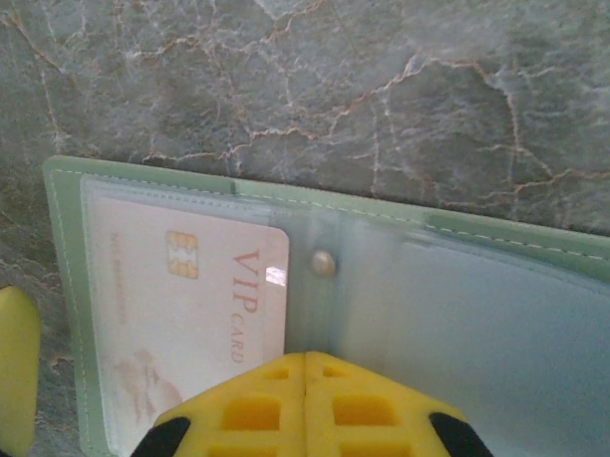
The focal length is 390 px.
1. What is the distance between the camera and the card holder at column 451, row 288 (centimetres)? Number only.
7.8
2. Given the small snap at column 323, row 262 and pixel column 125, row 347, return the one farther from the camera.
pixel column 125, row 347
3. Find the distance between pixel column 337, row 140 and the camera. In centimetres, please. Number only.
8.2
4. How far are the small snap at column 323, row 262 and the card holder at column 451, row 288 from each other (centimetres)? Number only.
2.7
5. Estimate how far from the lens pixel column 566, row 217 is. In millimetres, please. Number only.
69
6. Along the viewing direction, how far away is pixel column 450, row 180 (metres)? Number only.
0.075
